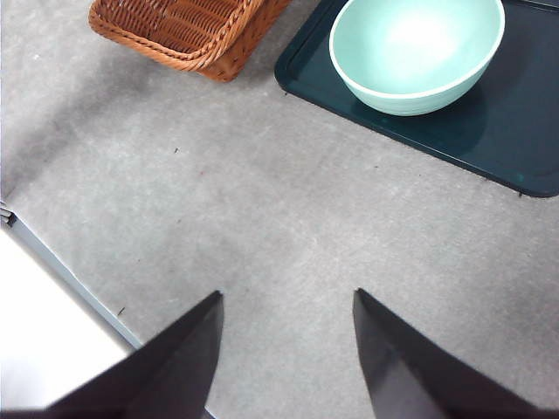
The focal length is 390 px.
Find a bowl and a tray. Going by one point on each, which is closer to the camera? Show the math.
Bowl: pixel (416, 51), depth ≈ 33.9 cm
Tray: pixel (516, 132), depth ≈ 29.0 cm
Comparison: 29.0 < 33.9
Answer: tray
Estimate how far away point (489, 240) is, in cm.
27.2
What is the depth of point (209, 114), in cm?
39.3
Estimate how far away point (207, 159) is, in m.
0.373
